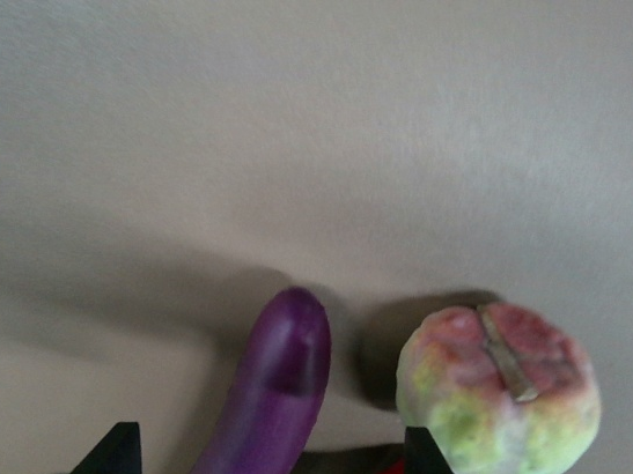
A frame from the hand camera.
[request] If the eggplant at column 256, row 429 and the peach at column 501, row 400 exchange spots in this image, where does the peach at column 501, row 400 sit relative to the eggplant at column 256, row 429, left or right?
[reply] Left
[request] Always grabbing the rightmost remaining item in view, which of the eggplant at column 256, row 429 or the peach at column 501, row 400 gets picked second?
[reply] The eggplant
